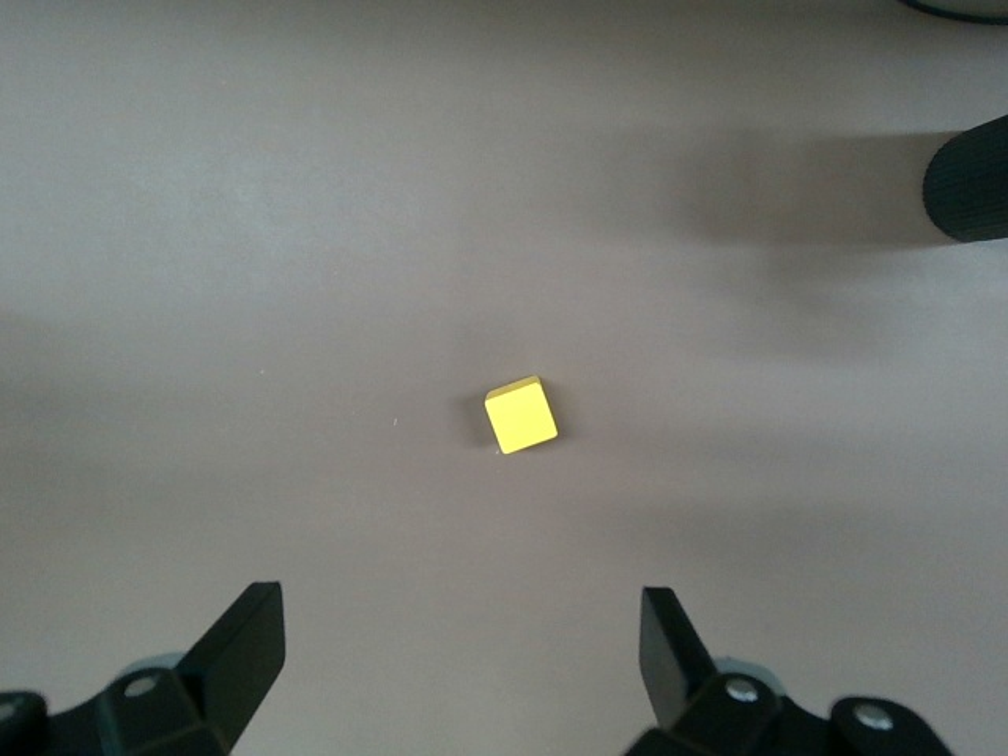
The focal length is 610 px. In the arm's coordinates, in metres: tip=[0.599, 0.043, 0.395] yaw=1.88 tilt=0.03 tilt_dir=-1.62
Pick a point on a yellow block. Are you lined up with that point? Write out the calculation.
Yellow block: at (520, 413)
Spot straight below the gripper: (503, 408)
Offset right in the image ≈ 0.015 m
Offset up in the image ≈ -0.004 m
Image right, in the arm's axes = (cos(yaw), sin(yaw)) = (cos(1.88), sin(1.88)) = (-0.304, 0.953)
Image up, in the arm's axes = (-sin(yaw), cos(yaw)) = (-0.953, -0.304)
Move = offset right * image right + offset up * image up = 0.015 * (-0.304, 0.953) + (-0.004) * (-0.953, -0.304) = (-0.001, 0.016) m
New position = tip + move = (0.599, 0.043) + (-0.001, 0.016) = (0.598, 0.059) m
Length of the move = sqrt((-0.001)^2 + 0.016^2) = 0.016 m
Lined up (within 0.02 m)? 0.016 < 0.02, so yes
